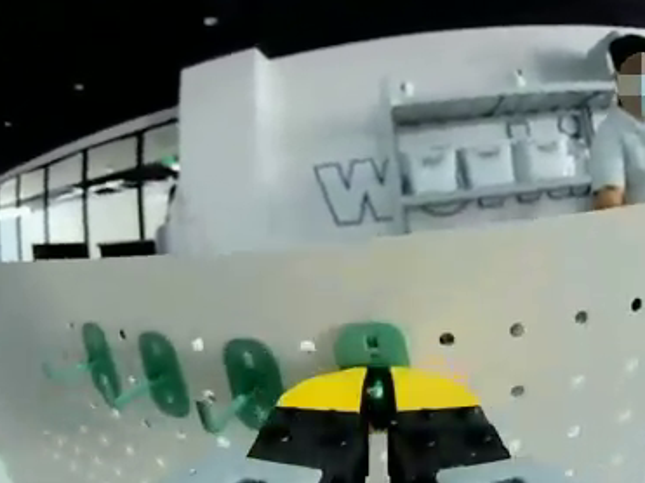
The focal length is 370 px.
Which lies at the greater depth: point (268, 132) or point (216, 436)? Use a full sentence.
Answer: For point (268, 132) versus point (216, 436), the deeper object is point (268, 132).
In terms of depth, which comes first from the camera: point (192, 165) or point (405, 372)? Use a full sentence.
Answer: Of the two, point (192, 165) and point (405, 372), the one nearest the camera is point (405, 372).
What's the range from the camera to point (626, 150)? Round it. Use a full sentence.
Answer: Point (626, 150) sits 3 feet from the camera.
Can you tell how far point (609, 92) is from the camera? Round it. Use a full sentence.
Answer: The range from the camera to point (609, 92) is 6 feet.
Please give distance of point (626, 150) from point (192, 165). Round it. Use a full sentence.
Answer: The distance separating point (626, 150) and point (192, 165) is roughly 9 feet.
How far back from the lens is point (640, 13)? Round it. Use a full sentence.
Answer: The camera sees point (640, 13) at a depth of 5 feet.
